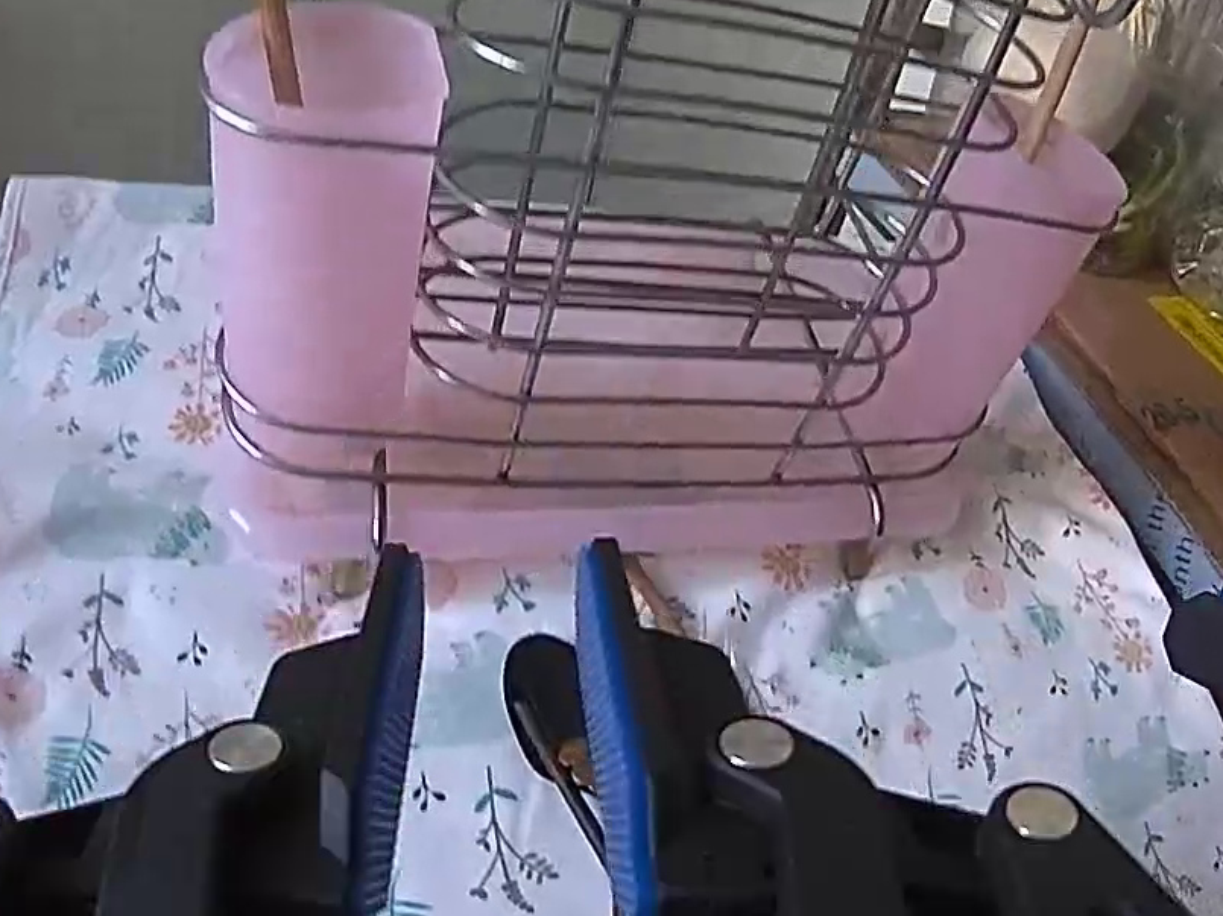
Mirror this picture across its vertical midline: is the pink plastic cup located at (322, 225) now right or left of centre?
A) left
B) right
B)
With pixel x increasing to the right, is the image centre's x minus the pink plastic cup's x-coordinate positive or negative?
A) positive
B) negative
A)
